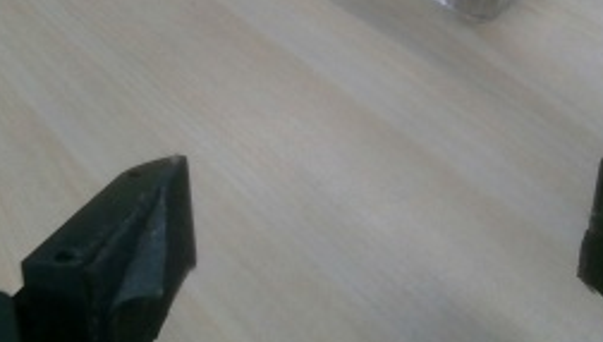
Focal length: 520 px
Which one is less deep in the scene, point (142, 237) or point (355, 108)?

Point (142, 237)

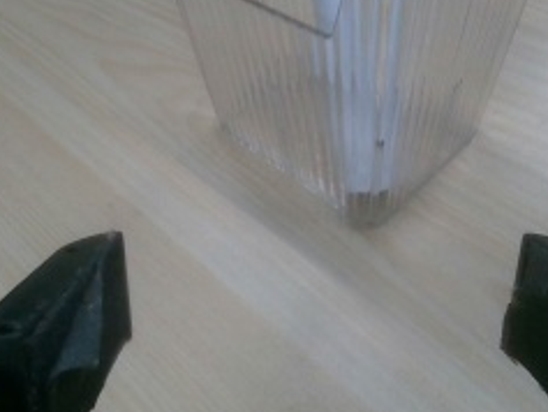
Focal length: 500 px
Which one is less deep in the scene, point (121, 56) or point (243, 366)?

Point (243, 366)

